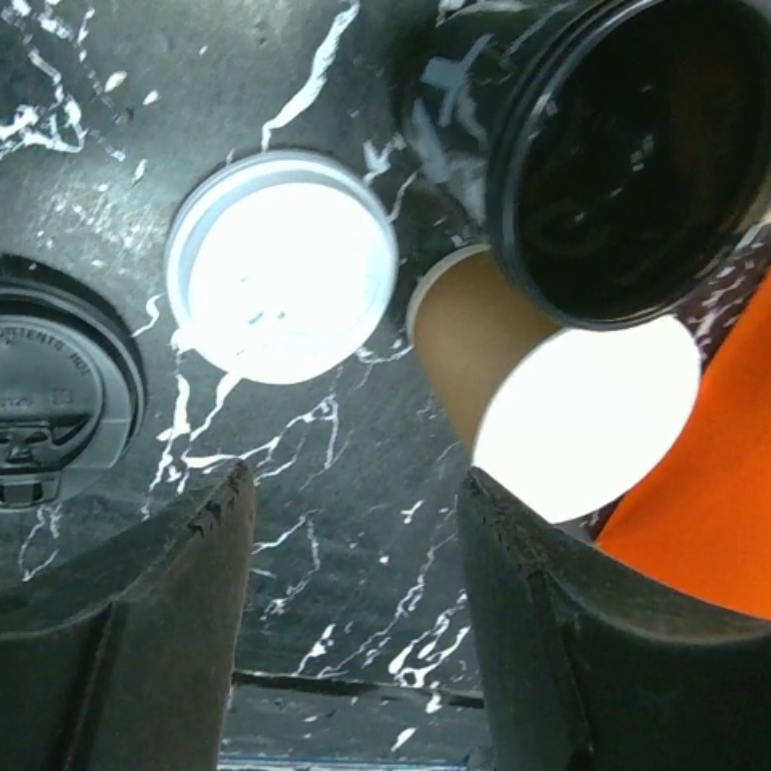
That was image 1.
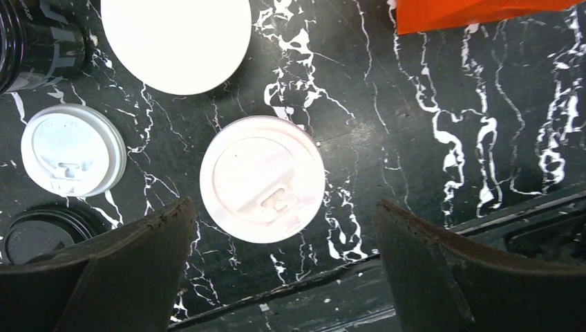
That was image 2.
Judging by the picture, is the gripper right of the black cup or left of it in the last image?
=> Right
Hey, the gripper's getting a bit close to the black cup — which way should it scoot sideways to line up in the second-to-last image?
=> Right
